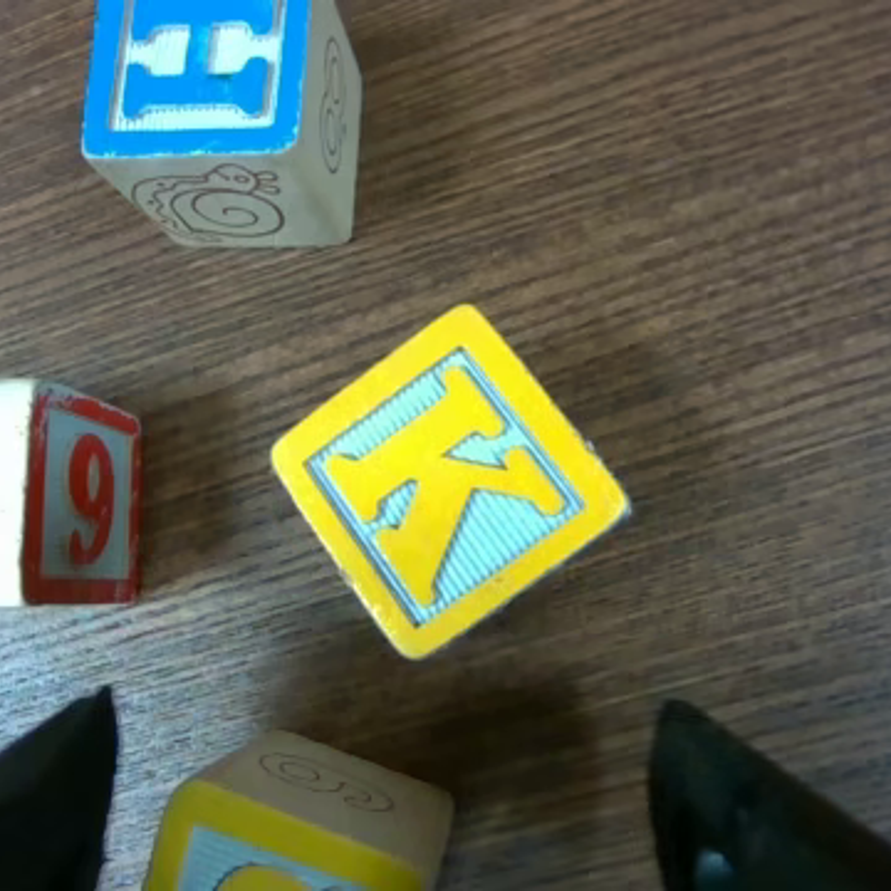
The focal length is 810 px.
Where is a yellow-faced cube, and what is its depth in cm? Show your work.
Position in the image: (454, 491)
Edges: (337, 560), (551, 403)
Apparent size = sqrt((551 - 337)**2 + (560 - 403)**2) = 265 px
Actual size ~ 2.9 cm
Distance = focal length * actual size / apparent size = 810 * 2.9 / 265 = 8.9 cm
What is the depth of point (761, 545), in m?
0.110
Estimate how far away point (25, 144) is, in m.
0.142
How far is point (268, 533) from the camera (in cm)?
12.3
